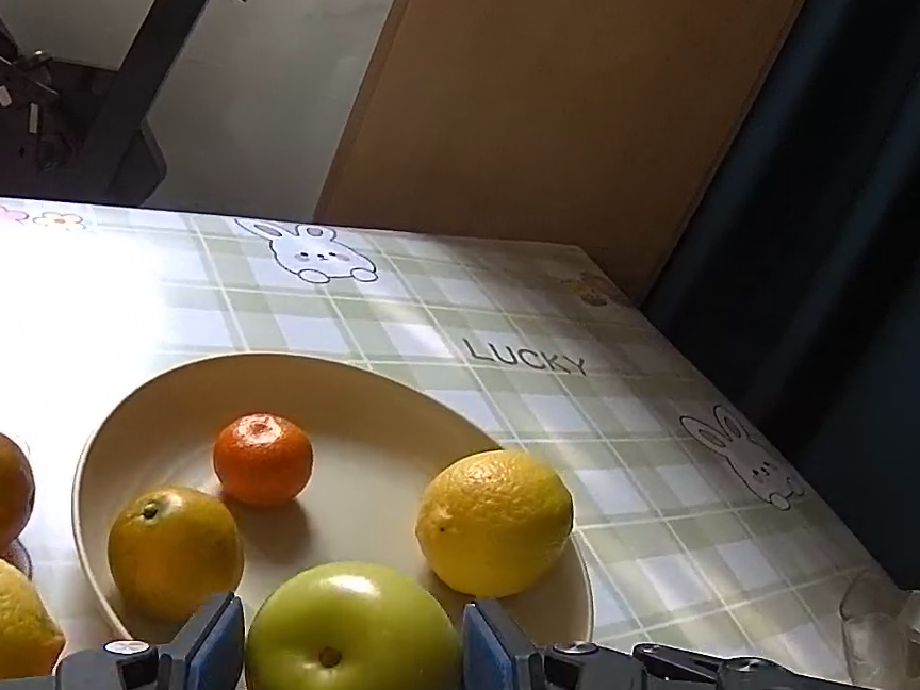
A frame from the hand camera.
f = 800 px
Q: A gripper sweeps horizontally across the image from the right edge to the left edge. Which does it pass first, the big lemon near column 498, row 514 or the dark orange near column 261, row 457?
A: The big lemon.
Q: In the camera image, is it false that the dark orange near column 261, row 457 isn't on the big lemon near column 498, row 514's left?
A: Yes.
